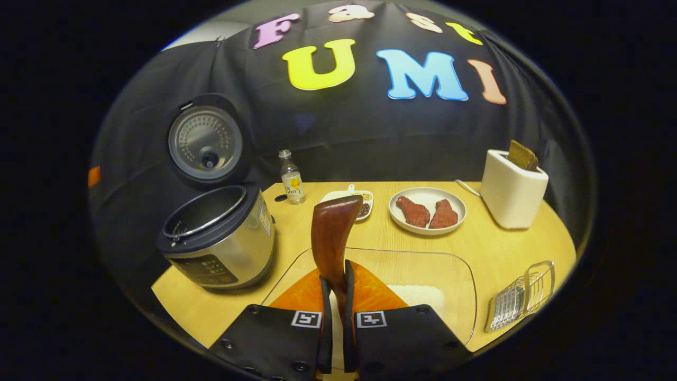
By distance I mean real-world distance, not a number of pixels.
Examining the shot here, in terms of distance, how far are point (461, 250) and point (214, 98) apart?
1.949 feet

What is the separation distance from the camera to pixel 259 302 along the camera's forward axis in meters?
0.223

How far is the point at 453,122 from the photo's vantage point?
55.5cm

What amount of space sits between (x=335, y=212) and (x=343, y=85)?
2.328ft

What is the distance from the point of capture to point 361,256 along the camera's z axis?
0.318m

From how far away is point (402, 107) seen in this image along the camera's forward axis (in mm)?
583

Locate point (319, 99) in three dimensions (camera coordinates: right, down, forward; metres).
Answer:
(-0.082, -0.448, 0.614)

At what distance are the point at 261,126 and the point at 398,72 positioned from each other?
0.686 m

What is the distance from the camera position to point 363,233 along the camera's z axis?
15.26 inches

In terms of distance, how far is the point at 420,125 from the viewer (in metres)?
0.601

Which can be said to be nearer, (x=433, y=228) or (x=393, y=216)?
(x=433, y=228)

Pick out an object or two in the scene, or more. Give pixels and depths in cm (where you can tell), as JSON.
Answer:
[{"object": "wooden spoon", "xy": [331, 233], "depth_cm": 9.4}, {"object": "clear rice tray", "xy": [455, 275]}]

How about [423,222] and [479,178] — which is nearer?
[423,222]

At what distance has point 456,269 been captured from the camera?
224 millimetres

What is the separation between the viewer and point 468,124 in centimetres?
53.5

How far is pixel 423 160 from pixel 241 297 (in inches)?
32.00

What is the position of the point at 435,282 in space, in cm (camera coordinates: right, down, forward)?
(16.3, 17.3, 21.6)
